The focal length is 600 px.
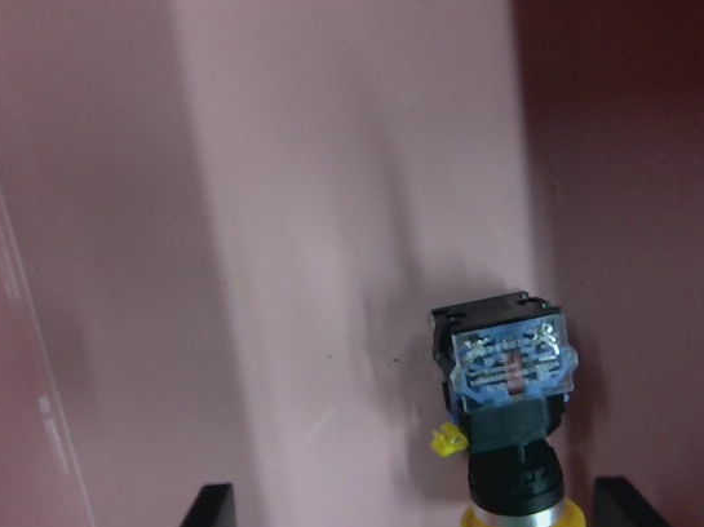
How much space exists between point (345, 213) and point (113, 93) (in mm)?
76

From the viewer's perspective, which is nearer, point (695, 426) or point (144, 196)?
point (144, 196)

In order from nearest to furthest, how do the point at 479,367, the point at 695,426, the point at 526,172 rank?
1. the point at 479,367
2. the point at 526,172
3. the point at 695,426

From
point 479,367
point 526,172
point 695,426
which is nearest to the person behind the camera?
point 479,367

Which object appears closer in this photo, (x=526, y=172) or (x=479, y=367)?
(x=479, y=367)

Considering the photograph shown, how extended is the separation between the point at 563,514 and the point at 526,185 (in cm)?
10.4

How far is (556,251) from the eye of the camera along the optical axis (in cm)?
19.6

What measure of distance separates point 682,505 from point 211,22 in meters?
0.23

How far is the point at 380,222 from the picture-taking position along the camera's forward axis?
190mm

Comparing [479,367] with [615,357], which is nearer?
[479,367]

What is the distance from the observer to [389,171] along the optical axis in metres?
0.19

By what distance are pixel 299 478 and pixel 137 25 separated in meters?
0.15

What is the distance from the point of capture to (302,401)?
0.20 m

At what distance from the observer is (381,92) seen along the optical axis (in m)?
0.18

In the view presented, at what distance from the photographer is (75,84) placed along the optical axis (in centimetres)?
17.4

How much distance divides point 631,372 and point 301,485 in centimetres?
12.0

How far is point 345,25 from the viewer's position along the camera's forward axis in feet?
0.59

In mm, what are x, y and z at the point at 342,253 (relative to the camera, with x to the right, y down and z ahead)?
(-3, -3, 191)

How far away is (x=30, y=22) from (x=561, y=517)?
0.21 m

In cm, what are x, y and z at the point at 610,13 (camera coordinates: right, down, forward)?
(7.9, -7.7, 18.4)

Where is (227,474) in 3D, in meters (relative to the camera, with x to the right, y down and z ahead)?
(-0.041, 0.070, 0.199)

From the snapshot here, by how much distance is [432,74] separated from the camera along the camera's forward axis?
0.18m

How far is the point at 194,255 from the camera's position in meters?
0.19
